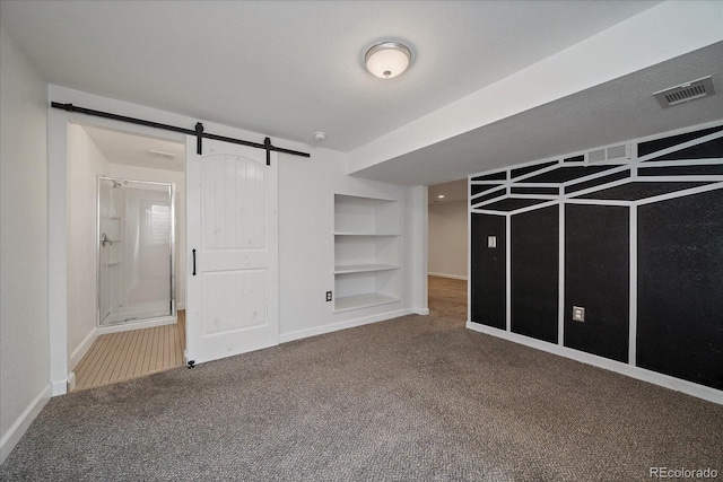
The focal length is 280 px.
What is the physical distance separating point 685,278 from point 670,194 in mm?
670

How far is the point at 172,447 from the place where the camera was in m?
1.57

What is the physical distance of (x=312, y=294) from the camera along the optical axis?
341 centimetres

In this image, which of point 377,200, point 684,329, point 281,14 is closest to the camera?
point 281,14

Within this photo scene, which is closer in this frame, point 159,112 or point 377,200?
point 159,112

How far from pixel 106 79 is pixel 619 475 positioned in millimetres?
3919

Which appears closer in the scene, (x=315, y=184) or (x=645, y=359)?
(x=645, y=359)

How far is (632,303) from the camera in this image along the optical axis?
2.43 meters

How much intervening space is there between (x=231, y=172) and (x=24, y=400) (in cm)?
214

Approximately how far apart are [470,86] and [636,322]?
244 cm

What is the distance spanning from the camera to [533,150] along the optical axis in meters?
2.70

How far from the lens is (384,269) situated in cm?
415

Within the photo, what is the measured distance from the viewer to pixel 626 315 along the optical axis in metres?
2.46

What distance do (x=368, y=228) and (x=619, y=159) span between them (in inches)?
120

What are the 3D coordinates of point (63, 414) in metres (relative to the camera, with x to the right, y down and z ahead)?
(-1.97, 1.15, 1.85)

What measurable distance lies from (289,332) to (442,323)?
2.09 metres

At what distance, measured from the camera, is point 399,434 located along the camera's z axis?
5.48 ft

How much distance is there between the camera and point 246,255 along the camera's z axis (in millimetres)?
2887

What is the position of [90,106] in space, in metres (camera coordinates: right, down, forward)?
(-2.14, -1.06, 2.21)

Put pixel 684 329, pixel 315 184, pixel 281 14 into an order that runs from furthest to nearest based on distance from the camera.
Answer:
pixel 315 184 > pixel 684 329 > pixel 281 14

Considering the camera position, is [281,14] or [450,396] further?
[450,396]

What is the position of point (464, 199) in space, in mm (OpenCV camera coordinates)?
(2854, -1154, 7699)

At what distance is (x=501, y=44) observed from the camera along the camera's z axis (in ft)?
5.19
